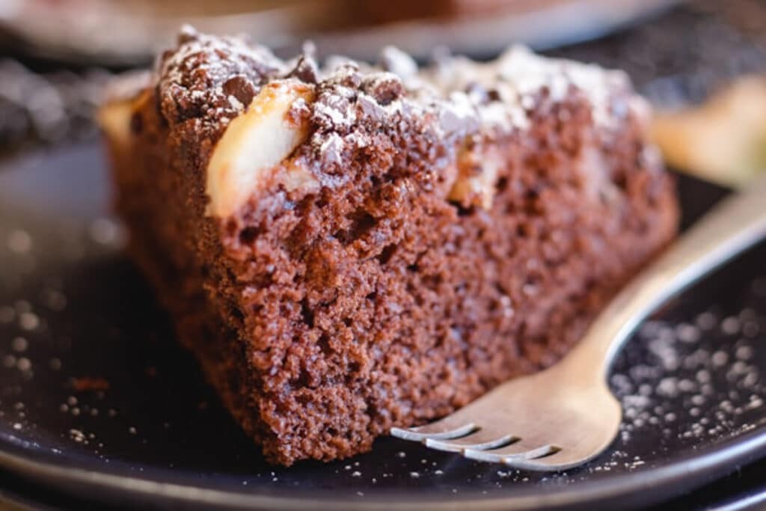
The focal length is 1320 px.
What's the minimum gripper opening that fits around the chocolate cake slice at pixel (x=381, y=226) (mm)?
65
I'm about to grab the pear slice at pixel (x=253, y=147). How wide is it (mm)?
10
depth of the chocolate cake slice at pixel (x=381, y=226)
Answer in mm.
221
